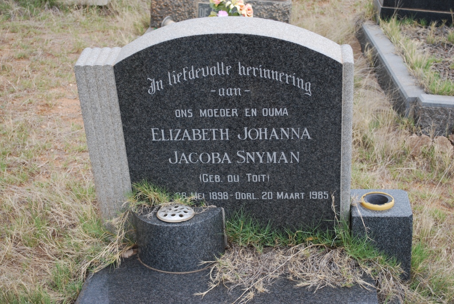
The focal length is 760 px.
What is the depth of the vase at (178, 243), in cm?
217.5
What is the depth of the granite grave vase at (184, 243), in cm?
217.5
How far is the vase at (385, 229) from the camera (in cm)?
222.3
